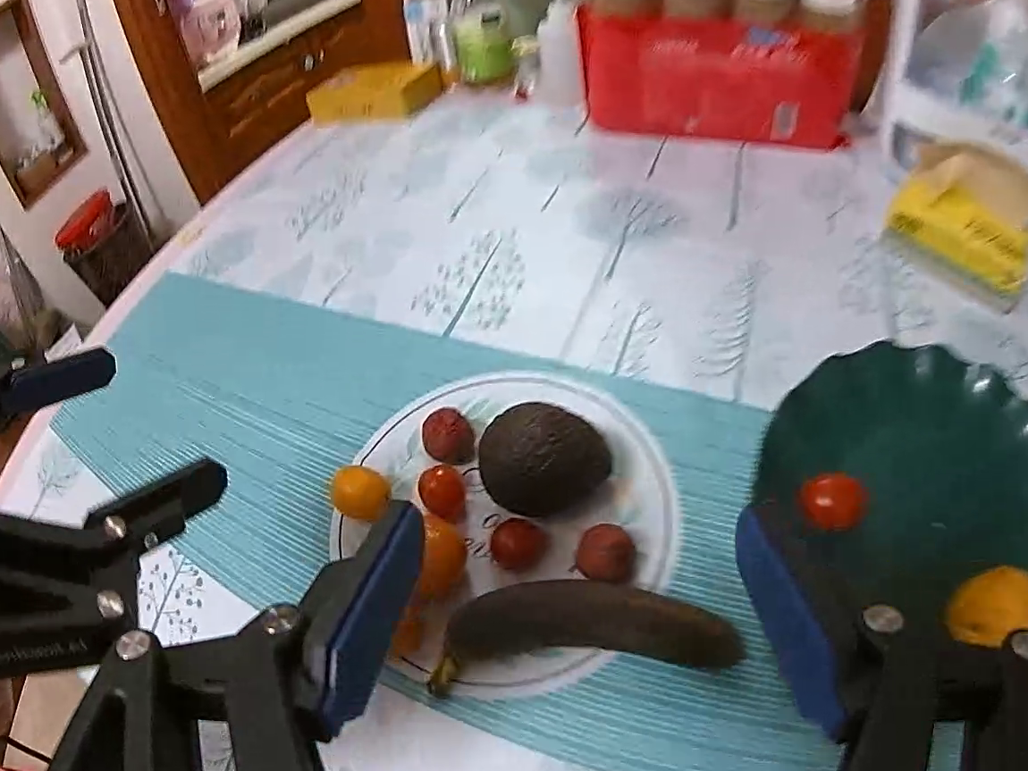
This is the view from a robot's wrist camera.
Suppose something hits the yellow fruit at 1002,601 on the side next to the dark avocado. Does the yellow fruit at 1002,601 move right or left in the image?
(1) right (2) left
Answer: 1
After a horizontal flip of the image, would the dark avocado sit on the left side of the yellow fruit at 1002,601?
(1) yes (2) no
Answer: 2
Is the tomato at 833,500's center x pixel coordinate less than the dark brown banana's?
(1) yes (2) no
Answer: 2
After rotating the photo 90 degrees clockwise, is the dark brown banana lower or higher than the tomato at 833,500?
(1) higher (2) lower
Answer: 1
